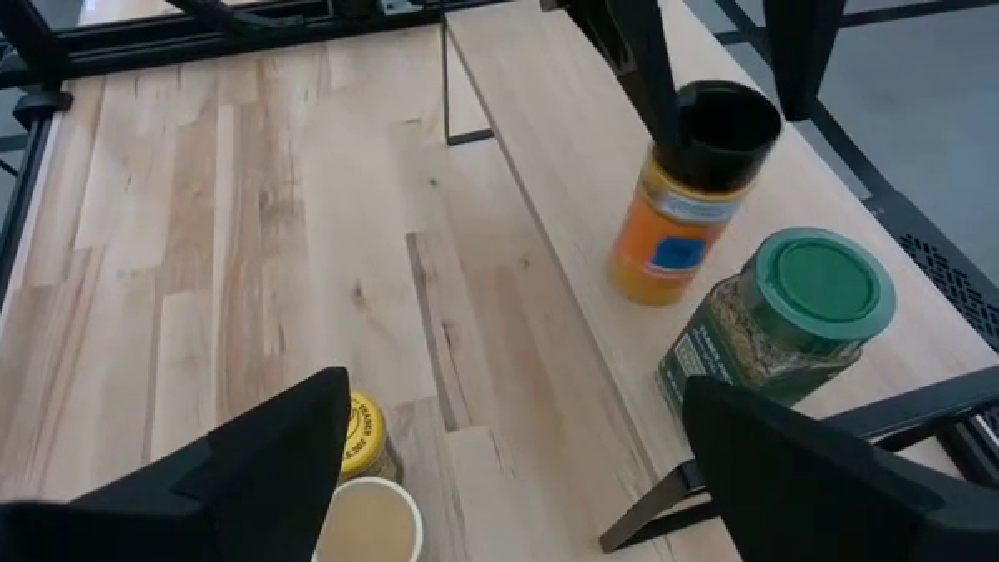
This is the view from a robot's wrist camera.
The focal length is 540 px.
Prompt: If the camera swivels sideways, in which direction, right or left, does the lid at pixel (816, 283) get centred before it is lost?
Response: right

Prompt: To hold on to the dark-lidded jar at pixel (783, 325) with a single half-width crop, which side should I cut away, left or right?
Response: left

